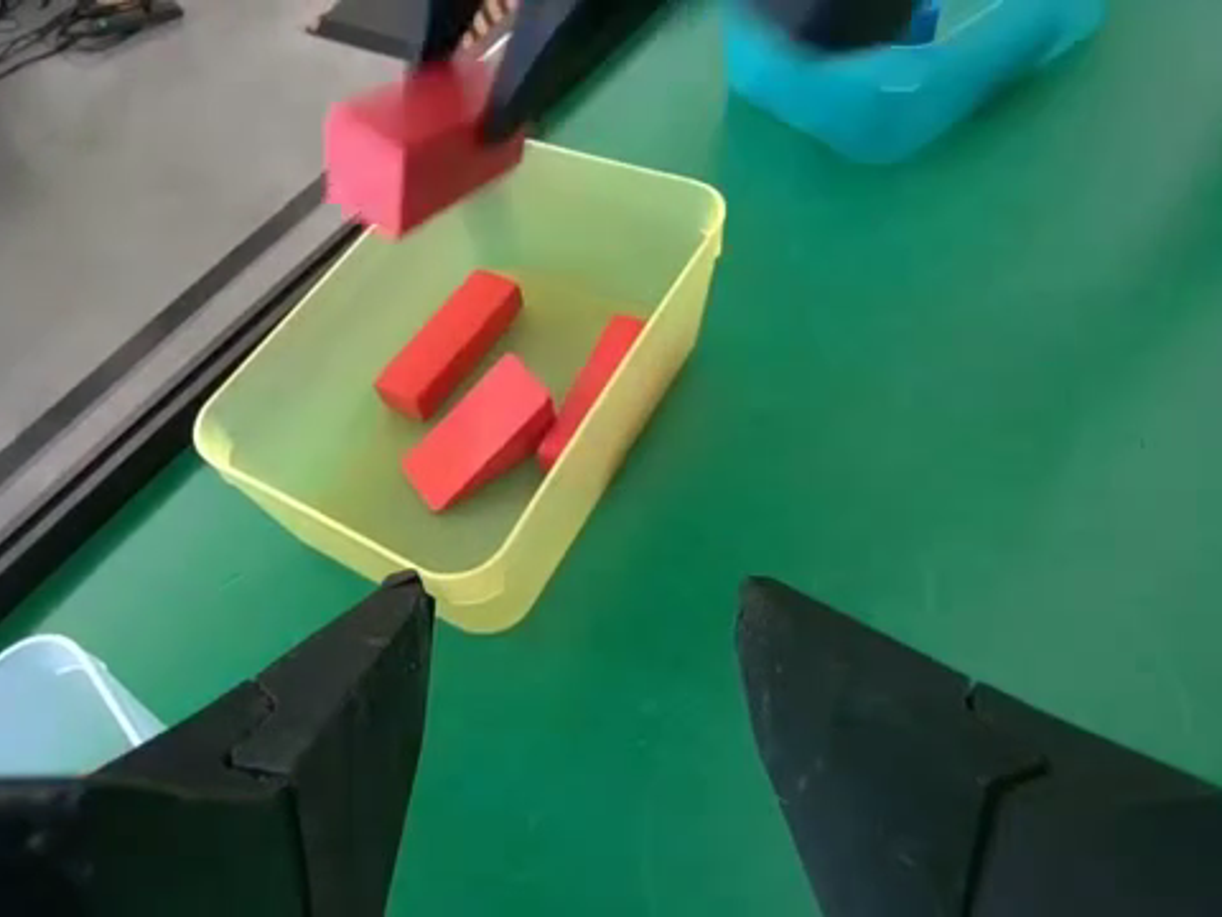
### If they were matching objects, which would take up more pixels in this wrist-camera shot, the red block at <484, 436> or the orange-red block at <411, 161>?
The orange-red block

### Suppose a robot drags the orange-red block at <411, 161> a little to the left. Relative to the image, is that toward the centre or away from the centre?
Away from the centre

